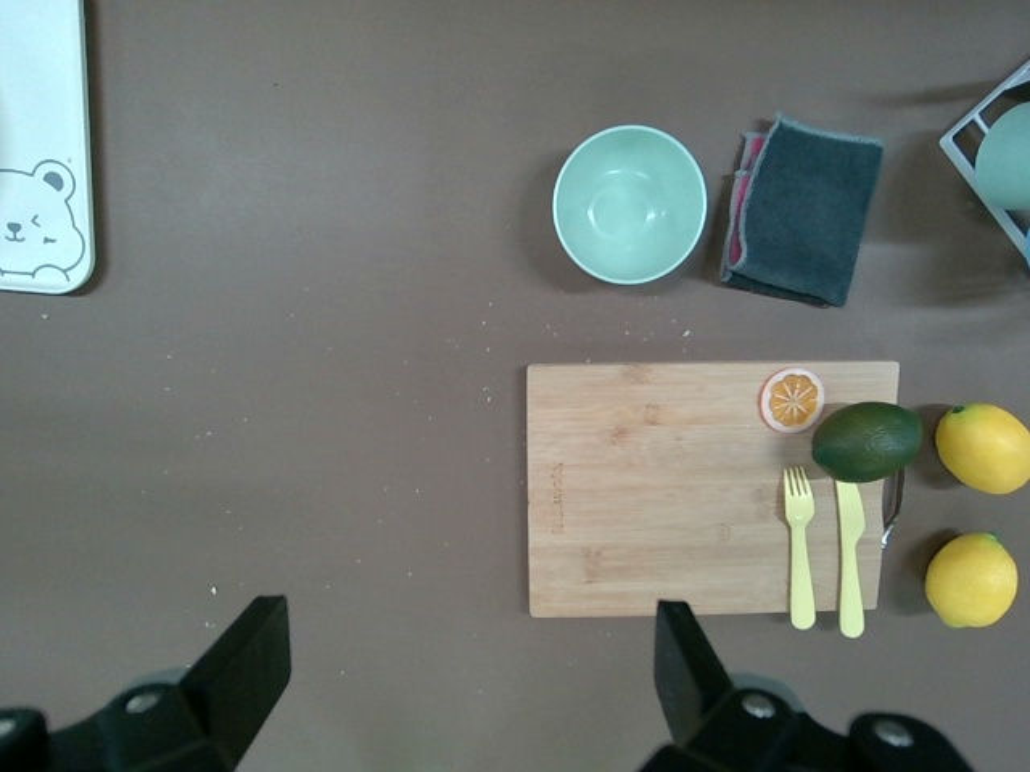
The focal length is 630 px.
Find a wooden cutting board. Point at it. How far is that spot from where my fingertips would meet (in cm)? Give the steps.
Where the fingertips would meet: pixel (477, 615), depth ≈ 16.4 cm
Wooden cutting board: pixel (655, 459), depth ≈ 55.5 cm
Ahead = object depth − fingertip depth = 55.5 − 16.4 = 39.1 cm
Right of the fingertips ≈ 13.3 cm
Down from the fingertips ≈ 0.3 cm
Straight-line distance = √(ahead² + right² + down²) = √(39.1² + 13.3² + 0.3²) = 41.3 cm
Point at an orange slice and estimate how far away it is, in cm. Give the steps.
Pixel: (792, 398)
Opposite edges: (760, 399), (824, 399)
Apparent size = 824 − 760 = 64 px
Real size ≈ 5.7 cm
Distance from the camera = focal length × real size / apparent size = 630 × 5.7 / 64 = 56.1 cm
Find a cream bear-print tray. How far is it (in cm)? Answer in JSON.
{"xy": [44, 100], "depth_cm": 51.6}
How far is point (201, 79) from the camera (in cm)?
51.7
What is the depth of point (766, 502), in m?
0.562
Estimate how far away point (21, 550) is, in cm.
57.8
